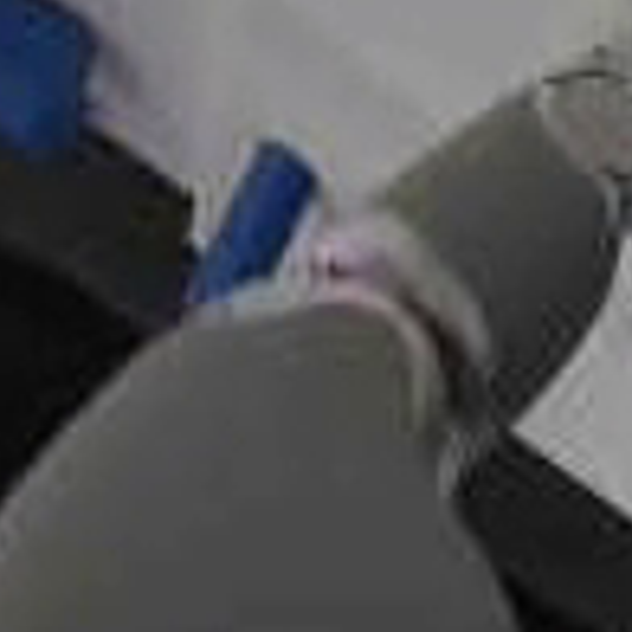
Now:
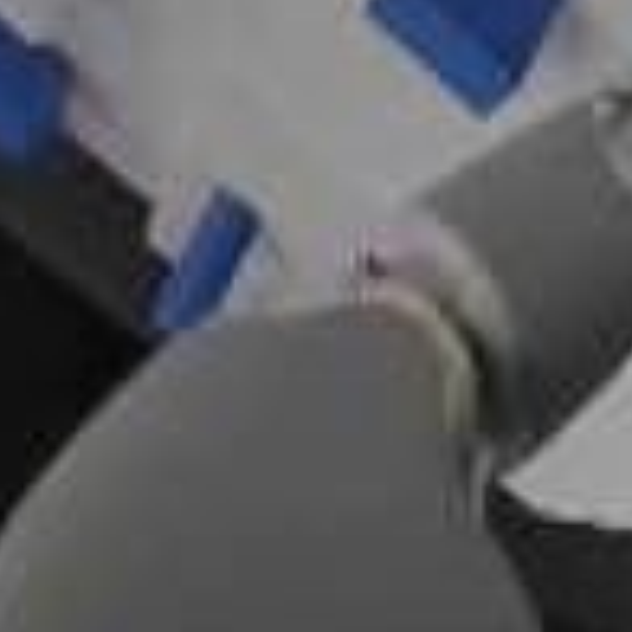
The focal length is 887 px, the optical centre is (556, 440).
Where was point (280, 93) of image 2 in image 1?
out of view
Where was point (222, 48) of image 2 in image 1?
out of view
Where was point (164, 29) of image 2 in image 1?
out of view
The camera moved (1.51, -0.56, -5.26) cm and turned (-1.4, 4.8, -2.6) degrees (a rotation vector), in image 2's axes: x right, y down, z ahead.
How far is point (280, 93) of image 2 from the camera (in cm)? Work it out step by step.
Match in image 1: out of view, so can't triangulate
Depth ≈ 20.2 cm
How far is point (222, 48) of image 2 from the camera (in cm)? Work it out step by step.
Match in image 1: out of view, so can't triangulate
Depth ≈ 20.0 cm
